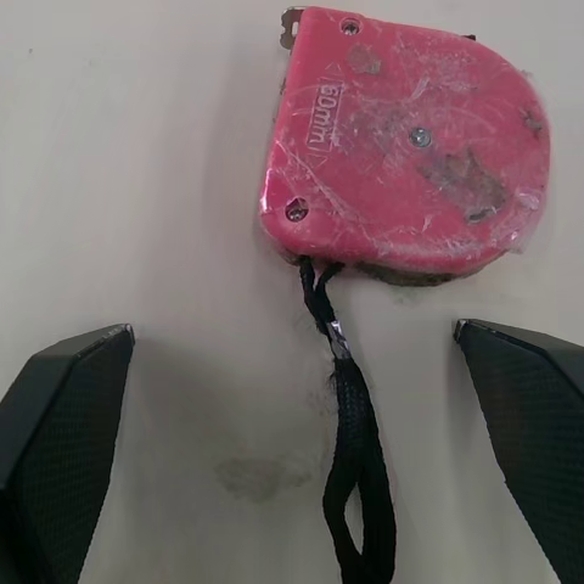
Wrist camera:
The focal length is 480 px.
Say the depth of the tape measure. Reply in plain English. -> Maybe 9.9cm.
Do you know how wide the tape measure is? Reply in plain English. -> Maybe 5.8cm.
